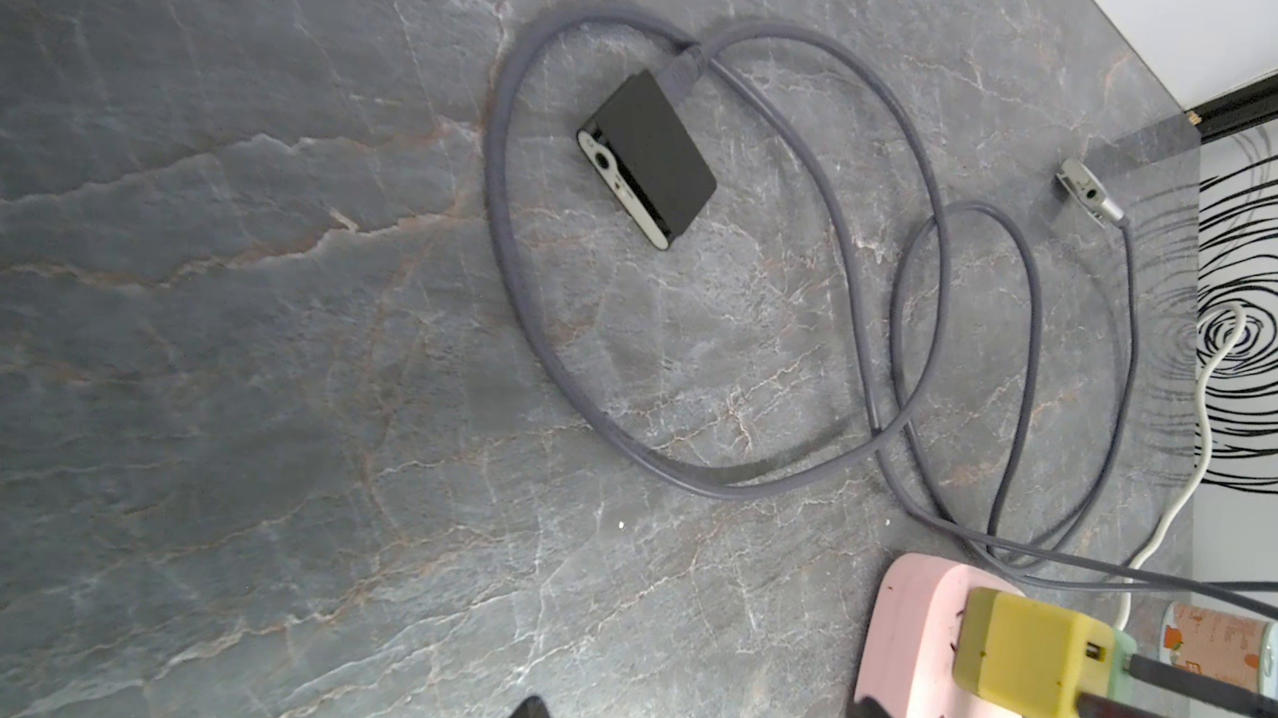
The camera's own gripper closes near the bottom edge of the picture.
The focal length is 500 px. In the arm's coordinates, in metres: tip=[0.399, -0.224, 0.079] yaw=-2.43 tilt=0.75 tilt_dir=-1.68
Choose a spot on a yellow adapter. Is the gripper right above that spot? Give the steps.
Yellow adapter: at (1033, 651)
Spot straight below the gripper: (574, 610)
Gap right in the image ≈ 0.160 m
Gap up in the image ≈ -0.027 m
Image right, in the arm's axes = (cos(yaw), sin(yaw)) = (cos(-2.43), sin(-2.43)) = (-0.757, -0.653)
Image up, in the arm's axes = (-sin(yaw), cos(yaw)) = (0.653, -0.757)
Move = gap right × image right + gap up × image up = 0.160 × (-0.757, -0.653) + (-0.027) × (0.653, -0.757) = (-0.139, -0.084) m
Goal = tip + move = (0.399, -0.224) + (-0.139, -0.084) = (0.260, -0.308) m
Distance to move = √((-0.139)² + (-0.084)²) = 0.162 m
Lined up (within 0.02 m)? 0.162 ≥ 0.02, so no
